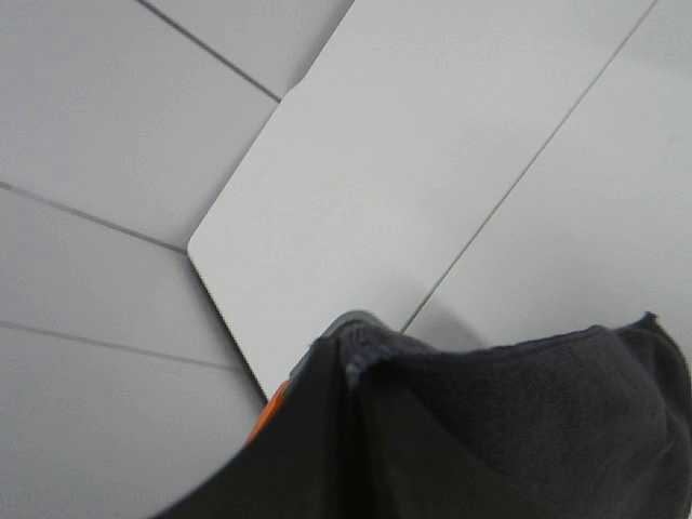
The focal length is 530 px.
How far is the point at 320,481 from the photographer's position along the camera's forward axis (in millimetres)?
66

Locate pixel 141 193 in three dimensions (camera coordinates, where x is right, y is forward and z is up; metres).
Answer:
(-0.398, 1.054, 0.084)

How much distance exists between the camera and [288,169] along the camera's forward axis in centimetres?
103.1

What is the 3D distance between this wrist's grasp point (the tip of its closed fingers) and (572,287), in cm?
55.4

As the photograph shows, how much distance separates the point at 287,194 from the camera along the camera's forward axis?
1.007 metres

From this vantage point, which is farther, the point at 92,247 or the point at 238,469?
the point at 92,247

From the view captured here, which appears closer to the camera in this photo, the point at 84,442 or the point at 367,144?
the point at 84,442

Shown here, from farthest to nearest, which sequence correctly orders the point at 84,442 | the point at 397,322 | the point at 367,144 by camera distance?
the point at 367,144 → the point at 397,322 → the point at 84,442

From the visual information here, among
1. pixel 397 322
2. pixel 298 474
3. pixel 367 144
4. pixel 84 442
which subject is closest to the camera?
pixel 298 474

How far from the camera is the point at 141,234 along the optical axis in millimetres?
1100

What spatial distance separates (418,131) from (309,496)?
81.5cm

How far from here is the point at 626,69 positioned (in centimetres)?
65.3

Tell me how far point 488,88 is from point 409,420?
30.25 inches

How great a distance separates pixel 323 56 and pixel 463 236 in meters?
0.552

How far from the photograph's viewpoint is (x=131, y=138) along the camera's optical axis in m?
0.986

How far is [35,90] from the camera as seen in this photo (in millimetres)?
869

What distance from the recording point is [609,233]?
0.602 meters

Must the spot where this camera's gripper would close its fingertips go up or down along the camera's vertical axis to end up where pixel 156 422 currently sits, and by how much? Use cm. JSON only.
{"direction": "down", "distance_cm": 20.8}

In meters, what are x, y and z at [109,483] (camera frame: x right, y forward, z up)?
(-0.251, 0.577, -0.266)

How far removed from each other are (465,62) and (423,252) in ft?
1.014

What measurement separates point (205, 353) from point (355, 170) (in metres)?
0.398

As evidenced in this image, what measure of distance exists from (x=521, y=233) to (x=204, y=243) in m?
0.702

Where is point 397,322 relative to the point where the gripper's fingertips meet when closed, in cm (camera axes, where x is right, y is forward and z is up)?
(7.5, 62.8, -9.0)

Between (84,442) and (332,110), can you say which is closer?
(84,442)

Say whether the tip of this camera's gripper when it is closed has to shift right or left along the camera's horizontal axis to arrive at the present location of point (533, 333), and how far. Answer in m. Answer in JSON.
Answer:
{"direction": "right", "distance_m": 0.220}

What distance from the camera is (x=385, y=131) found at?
89.4 centimetres

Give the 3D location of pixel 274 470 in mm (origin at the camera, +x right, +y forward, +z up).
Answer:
(-9, 69, -30)
